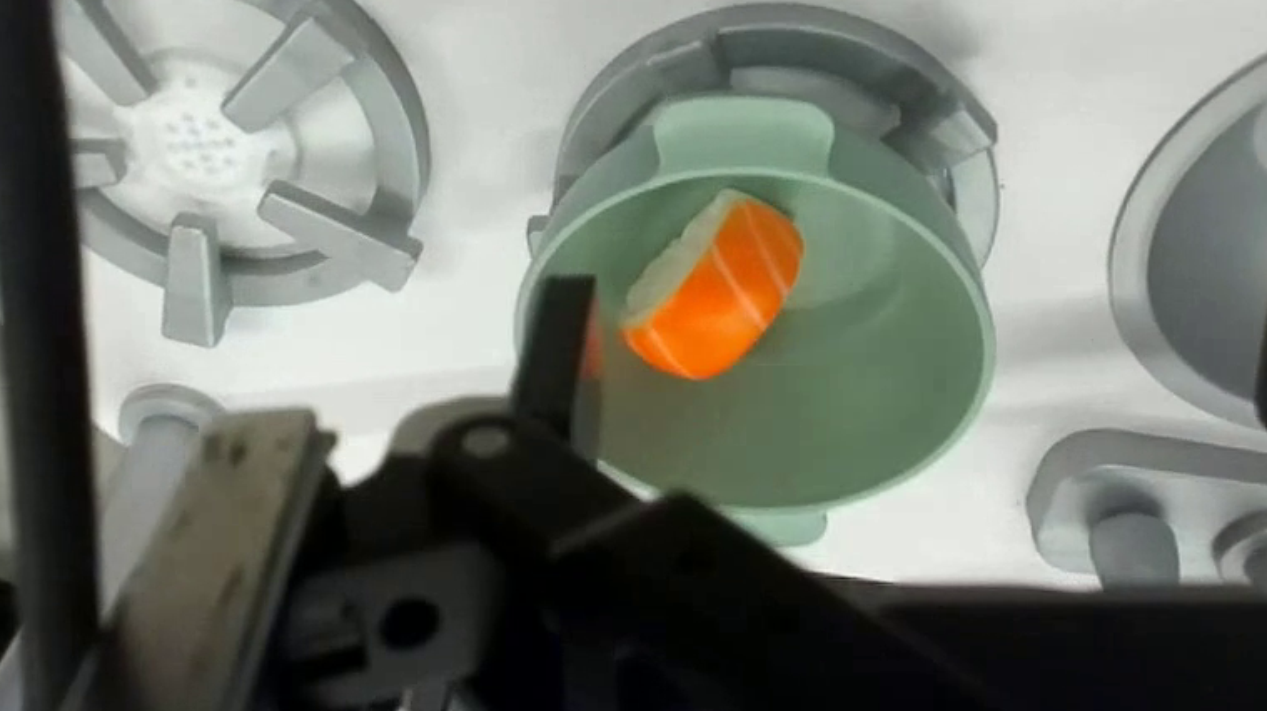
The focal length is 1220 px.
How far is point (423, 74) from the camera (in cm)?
35.2
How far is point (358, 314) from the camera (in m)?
0.410
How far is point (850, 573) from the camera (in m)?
0.466
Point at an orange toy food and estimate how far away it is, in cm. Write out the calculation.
Position in the image: (708, 294)
Opposite edges: (647, 362), (786, 218)
Apparent span = sqrt((786 - 647)^2 + (362 - 218)^2) = 200 px
Actual span ≈ 5.3 cm
Distance = focal length * actual span / apparent span = 1220 * 5.3 / 200 = 32.3 cm
